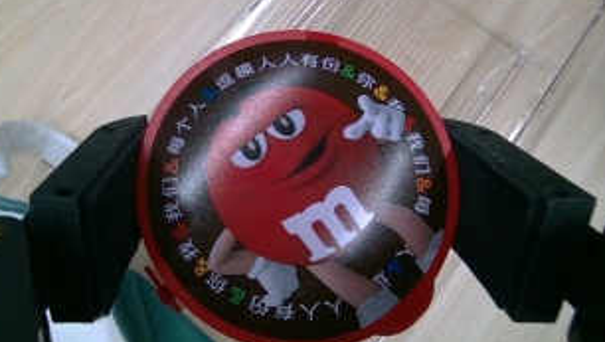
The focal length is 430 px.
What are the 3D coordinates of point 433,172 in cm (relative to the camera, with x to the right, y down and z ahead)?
(2.7, 0.0, 9.2)

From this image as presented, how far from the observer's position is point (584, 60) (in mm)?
329

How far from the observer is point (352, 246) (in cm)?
8.8

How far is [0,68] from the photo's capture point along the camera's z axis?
0.966 feet

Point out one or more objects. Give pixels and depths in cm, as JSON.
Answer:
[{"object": "round red candy tin", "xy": [299, 190], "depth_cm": 8.7}]

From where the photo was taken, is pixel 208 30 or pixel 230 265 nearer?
pixel 230 265

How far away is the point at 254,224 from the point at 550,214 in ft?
0.170

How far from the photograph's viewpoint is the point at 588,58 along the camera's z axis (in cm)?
32.9

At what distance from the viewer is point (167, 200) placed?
0.283 feet

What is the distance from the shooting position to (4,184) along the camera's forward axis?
0.280m

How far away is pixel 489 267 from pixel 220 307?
0.053 m

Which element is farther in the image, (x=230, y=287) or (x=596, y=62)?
(x=596, y=62)

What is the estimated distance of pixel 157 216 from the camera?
0.282ft

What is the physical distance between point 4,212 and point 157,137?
0.175 meters

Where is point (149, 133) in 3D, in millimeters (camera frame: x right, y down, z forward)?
(-32, -8, 87)

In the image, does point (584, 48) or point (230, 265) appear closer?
point (230, 265)

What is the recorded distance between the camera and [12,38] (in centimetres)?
29.9

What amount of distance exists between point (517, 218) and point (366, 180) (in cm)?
2.7
